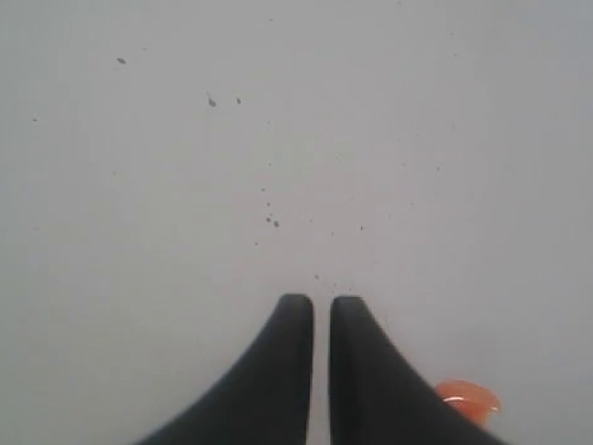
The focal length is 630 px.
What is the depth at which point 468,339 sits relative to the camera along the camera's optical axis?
0.657 metres

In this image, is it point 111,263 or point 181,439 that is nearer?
point 181,439

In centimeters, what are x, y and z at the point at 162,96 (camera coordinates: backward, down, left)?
(-58.1, -11.6, 12.3)

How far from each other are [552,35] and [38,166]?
0.500 metres

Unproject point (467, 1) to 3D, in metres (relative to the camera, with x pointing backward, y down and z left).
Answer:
(-0.577, -0.208, -0.161)

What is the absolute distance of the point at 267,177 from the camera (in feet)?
1.983

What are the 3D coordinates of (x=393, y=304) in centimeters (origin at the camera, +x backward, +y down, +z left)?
(-64.2, 8.3, -9.9)

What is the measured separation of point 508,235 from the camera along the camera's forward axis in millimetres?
633

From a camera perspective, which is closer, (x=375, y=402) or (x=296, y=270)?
(x=375, y=402)

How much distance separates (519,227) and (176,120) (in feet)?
1.169

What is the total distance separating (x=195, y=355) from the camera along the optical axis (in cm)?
64.8

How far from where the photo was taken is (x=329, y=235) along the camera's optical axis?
0.621 metres

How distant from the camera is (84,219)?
0.606 metres

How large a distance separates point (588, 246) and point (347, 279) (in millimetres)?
254

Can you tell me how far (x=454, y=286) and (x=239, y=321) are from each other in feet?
0.730

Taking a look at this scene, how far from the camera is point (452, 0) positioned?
576 mm

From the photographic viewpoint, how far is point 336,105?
59.2 cm

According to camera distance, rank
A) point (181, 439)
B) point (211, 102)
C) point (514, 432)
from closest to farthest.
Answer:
1. point (181, 439)
2. point (211, 102)
3. point (514, 432)

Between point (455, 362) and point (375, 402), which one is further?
point (455, 362)

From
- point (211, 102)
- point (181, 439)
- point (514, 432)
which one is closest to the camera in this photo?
point (181, 439)

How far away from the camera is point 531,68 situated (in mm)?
597

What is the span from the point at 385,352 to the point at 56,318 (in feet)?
1.954

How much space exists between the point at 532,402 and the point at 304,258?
30.1 cm
